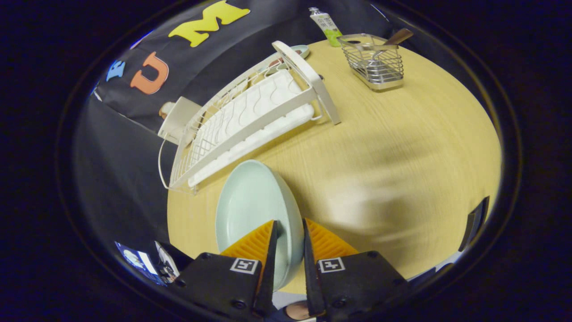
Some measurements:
Where along the depth axis is the light wooden table at column 402, row 170, counting from the camera?
Options: 5 inches | 9 inches | 3 inches

5 inches

Please report the distance between the lens and the surface at column 359, row 214.
Options: 11 inches | 5 inches

5 inches

What is the distance between the camera and the surface at column 332, row 112?
Options: 4 inches | 11 inches | 18 inches | 7 inches

7 inches

How far does the surface at column 214, row 191 lie from the point of view of this shot?
Options: 8 inches | 5 inches | 4 inches | 11 inches

11 inches

How much distance separates the camera from the surface at column 397, row 241? Roughly is fine.

4 inches

Tell me the distance from the viewpoint to the surface at column 198, row 184.
Options: 13 inches | 26 inches

13 inches

